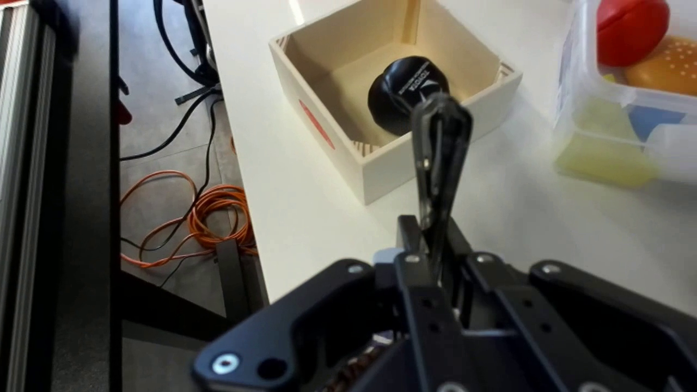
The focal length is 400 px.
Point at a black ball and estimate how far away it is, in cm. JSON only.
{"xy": [412, 78], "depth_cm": 28.6}
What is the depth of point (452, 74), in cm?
33.9
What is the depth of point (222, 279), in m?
1.145
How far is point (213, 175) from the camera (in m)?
1.335
